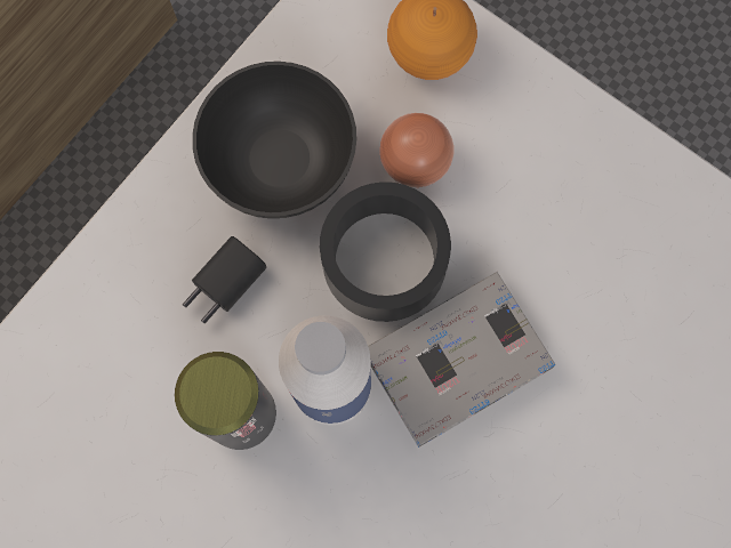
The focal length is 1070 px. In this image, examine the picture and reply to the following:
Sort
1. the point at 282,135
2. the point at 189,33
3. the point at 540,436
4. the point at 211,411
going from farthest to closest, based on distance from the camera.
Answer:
the point at 189,33 > the point at 282,135 > the point at 540,436 > the point at 211,411

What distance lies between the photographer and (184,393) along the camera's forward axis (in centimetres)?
67.1

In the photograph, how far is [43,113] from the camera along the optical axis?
4.617 feet

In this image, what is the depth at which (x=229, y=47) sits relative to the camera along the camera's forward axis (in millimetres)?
1550

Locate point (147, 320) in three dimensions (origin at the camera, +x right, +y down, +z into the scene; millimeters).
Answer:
(-166, 35, 819)

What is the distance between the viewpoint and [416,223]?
830mm

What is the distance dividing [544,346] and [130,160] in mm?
883

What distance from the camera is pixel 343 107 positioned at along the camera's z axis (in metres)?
0.81

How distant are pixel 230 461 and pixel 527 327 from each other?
24.1cm

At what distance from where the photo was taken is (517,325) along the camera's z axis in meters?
0.79

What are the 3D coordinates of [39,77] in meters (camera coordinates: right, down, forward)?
(-0.407, -0.246, 1.340)

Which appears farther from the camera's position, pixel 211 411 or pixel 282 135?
pixel 282 135

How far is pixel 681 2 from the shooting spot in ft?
5.12

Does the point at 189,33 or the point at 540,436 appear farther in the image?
the point at 189,33

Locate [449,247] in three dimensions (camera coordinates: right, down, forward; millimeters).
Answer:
(61, -20, 781)

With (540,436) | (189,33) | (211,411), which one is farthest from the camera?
(189,33)

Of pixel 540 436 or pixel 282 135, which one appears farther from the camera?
pixel 282 135

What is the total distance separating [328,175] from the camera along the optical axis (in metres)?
0.83

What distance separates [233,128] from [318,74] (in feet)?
0.27

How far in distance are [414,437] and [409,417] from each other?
1.8cm

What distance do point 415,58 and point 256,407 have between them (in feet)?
1.00

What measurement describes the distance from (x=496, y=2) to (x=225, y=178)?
856 millimetres

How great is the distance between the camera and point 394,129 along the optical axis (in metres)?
0.80
